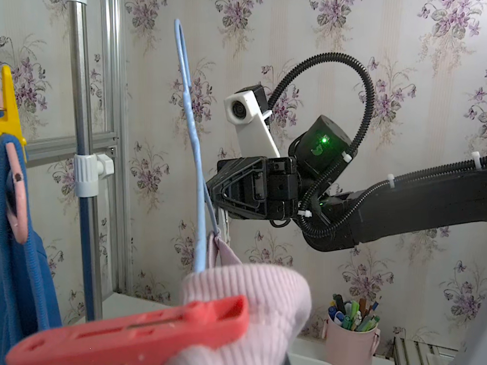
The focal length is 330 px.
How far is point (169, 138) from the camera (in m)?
0.842
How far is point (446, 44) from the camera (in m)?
0.650
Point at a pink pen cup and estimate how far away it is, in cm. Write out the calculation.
Position in the image: (349, 347)
Edge pixels: (325, 351), (372, 359)
Apparent span = √((372 − 325)² + (359 − 351)²) = 48 px
Physical span ≈ 8.5 cm
Depth = focal length × physical span / apparent span = 330 × 8.5 / 48 = 58.4 cm
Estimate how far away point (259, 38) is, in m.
0.749
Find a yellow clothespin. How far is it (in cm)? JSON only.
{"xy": [6, 125], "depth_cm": 19.6}
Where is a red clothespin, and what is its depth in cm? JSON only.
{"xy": [137, 341], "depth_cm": 7.5}
